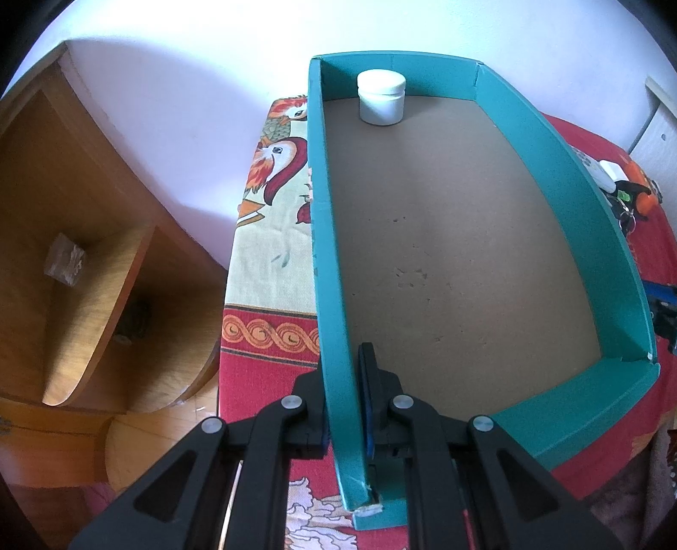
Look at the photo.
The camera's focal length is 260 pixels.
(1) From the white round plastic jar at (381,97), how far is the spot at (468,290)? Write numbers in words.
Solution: one hundred seventy-nine millimetres
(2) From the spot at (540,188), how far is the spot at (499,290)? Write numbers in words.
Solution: one hundred thirty-one millimetres
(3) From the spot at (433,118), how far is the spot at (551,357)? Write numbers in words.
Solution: two hundred forty millimetres
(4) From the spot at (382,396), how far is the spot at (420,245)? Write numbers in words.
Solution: one hundred eleven millimetres
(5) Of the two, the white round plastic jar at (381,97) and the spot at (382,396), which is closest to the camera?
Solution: the spot at (382,396)
